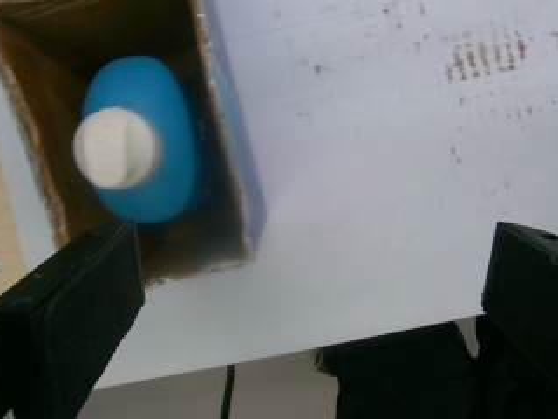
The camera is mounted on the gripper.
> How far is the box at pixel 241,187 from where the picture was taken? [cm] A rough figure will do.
About 18 cm.
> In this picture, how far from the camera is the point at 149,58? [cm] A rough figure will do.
19 cm from the camera.
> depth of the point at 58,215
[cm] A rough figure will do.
It's 19 cm away.
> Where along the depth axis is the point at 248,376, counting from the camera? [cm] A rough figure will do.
The camera is 110 cm from the point at 248,376.
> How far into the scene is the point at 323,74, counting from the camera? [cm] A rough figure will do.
I'd say 34 cm.
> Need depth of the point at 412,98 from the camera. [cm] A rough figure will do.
Approximately 34 cm.
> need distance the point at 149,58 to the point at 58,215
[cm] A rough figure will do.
Somewhere around 9 cm.
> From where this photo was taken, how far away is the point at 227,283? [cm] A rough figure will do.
Looks like 36 cm.
